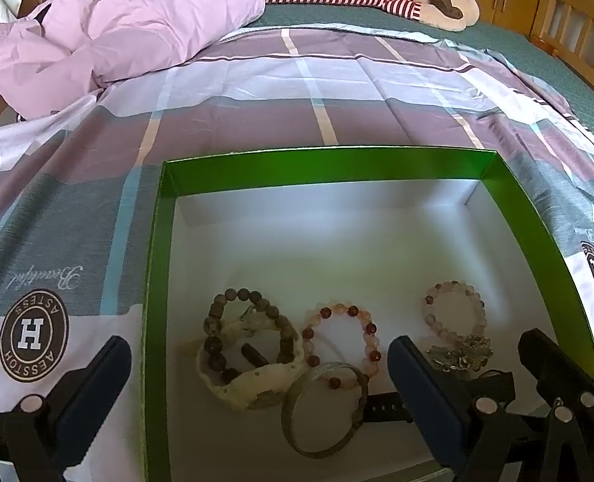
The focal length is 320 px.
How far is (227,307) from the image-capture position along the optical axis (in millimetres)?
192

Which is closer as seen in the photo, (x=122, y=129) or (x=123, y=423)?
(x=123, y=423)

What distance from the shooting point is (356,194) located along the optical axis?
25.0 cm

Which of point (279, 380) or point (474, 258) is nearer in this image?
point (279, 380)

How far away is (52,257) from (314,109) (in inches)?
13.01

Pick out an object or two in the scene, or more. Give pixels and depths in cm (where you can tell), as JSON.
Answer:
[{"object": "open green box", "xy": [515, 188], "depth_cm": 21.8}, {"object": "metal bangle", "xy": [321, 411]}]

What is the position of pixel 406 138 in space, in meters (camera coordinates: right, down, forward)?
(0.131, -0.121, 0.349)

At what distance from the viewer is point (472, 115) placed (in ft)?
1.319

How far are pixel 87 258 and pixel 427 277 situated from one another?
281mm

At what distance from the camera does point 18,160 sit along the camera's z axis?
0.263 m

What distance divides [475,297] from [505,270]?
0.045 metres

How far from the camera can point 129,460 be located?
0.142 metres

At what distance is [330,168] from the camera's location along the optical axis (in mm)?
225

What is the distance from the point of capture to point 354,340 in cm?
20.7

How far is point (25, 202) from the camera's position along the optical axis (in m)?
0.227

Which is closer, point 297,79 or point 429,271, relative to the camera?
point 429,271

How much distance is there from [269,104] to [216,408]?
33.7 centimetres

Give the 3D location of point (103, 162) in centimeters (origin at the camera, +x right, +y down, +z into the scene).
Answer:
(-20.8, -8.8, 29.3)
